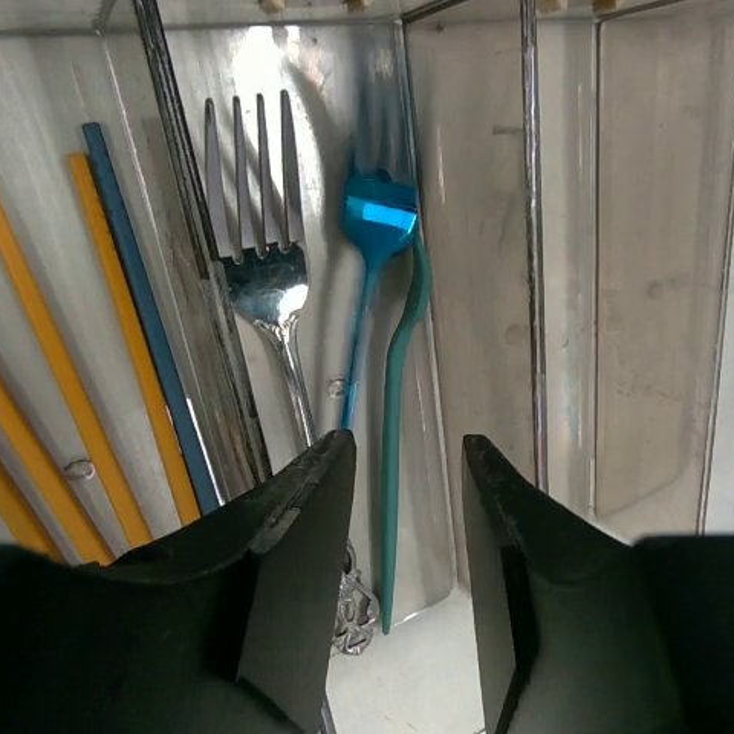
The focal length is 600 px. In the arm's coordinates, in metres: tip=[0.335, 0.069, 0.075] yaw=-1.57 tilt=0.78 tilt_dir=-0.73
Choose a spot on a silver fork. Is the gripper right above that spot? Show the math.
Silver fork: at (268, 276)
Going straight down, the gripper lands at: (315, 378)
Offset right in the picture ≈ -0.013 m
Offset up in the picture ≈ 0.035 m
Picture right, in the arm's axes = (cos(yaw), sin(yaw)) = (cos(-1.57), sin(-1.57)) = (0.001, -1.000)
Picture up, in the arm's axes = (-sin(yaw), cos(yaw)) = (1.000, 0.001)
Move = offset right · picture right + offset up · picture up = -0.013 · (0.001, -1.000) + 0.035 · (1.000, 0.001) = (0.035, 0.013) m
New position = tip + move = (0.335, 0.069) + (0.035, 0.013) = (0.370, 0.082) m
Distance to move = √(0.035² + 0.013²) = 0.037 m
Lined up (within 0.02 m)? 0.037 ≥ 0.02, so no
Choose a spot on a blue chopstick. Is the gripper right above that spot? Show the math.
Blue chopstick: at (104, 175)
Going straight down, the gripper lands at: (315, 378)
Offset right in the picture ≈ -0.053 m
Offset up in the picture ≈ 0.064 m
Picture right, in the arm's axes = (cos(yaw), sin(yaw)) = (cos(-1.57), sin(-1.57)) = (0.001, -1.000)
Picture up, in the arm's axes = (-sin(yaw), cos(yaw)) = (1.000, 0.001)
Move = offset right · picture right + offset up · picture up = -0.053 · (0.001, -1.000) + 0.064 · (1.000, 0.001) = (0.064, 0.053) m
New position = tip + move = (0.335, 0.069) + (0.064, 0.053) = (0.399, 0.122) m
Distance to move = √(0.064² + 0.053²) = 0.083 m
Lined up (within 0.02 m)? 0.083 ≥ 0.02, so no
